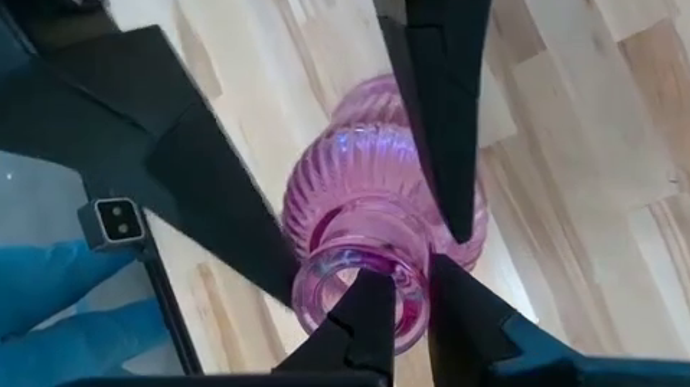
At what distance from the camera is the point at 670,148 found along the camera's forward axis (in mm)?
325

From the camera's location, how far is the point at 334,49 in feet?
1.351

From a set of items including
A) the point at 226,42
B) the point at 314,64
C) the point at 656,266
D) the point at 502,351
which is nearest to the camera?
the point at 502,351

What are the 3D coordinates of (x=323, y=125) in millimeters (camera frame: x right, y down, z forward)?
(-18, -60, 416)

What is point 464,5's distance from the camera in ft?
0.271

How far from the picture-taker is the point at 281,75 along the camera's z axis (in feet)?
1.411

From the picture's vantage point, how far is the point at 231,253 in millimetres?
106

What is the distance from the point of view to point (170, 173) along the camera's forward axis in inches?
3.75

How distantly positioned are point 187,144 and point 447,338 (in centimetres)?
6.6

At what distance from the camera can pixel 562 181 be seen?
1.149 feet

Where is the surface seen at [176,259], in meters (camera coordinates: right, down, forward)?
(-0.168, 0.067, 0.473)

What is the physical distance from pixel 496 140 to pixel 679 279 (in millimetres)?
166

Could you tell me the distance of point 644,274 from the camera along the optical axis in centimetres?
33.2

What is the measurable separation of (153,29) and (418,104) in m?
0.069

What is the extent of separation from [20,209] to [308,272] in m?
2.001

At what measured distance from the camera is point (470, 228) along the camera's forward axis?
4.33 inches

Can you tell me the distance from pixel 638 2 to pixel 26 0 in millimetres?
381

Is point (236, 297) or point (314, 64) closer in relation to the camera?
point (314, 64)

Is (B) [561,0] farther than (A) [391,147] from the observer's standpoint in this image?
Yes

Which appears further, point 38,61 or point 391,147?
point 391,147

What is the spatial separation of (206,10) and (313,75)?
0.432ft

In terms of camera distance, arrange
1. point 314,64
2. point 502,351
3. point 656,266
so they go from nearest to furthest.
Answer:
1. point 502,351
2. point 656,266
3. point 314,64

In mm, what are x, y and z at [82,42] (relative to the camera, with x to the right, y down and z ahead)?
(-49, -28, 89)
